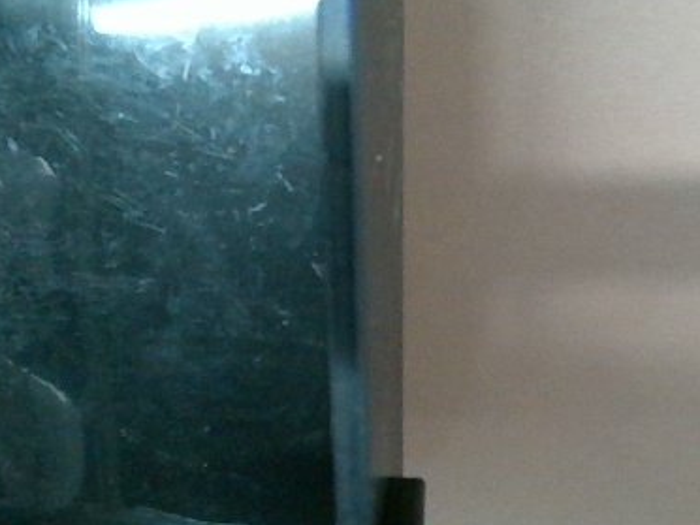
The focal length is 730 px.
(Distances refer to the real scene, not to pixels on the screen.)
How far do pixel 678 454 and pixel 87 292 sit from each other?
0.18m

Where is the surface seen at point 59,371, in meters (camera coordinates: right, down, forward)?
(-0.077, 0.029, 0.206)

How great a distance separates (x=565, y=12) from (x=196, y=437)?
6.24 inches

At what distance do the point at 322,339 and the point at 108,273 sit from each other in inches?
2.30

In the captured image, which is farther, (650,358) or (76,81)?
(650,358)

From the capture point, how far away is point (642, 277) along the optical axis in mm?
216

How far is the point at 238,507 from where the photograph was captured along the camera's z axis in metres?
0.21

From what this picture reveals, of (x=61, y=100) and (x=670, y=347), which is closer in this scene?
(x=61, y=100)

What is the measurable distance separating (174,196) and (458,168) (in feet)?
0.27

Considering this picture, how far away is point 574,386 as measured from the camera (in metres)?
0.23

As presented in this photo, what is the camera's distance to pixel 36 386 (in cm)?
20.8

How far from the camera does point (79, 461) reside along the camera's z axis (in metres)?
0.21

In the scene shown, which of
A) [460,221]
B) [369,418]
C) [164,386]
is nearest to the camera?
[369,418]

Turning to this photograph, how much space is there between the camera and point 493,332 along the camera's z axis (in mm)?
229

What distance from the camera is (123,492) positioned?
21.1 centimetres

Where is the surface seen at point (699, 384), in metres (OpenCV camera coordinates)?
(0.110, 0.039, 0.219)

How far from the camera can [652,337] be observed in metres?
0.22

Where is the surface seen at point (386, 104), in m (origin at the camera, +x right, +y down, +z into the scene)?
(0.006, -0.027, 0.125)

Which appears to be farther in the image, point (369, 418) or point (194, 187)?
point (194, 187)

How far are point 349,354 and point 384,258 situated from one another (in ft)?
0.09

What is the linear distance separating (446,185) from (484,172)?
0.01 metres

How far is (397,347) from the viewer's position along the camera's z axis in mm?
173

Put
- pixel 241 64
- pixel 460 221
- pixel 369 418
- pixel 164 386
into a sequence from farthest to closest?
1. pixel 460 221
2. pixel 164 386
3. pixel 241 64
4. pixel 369 418
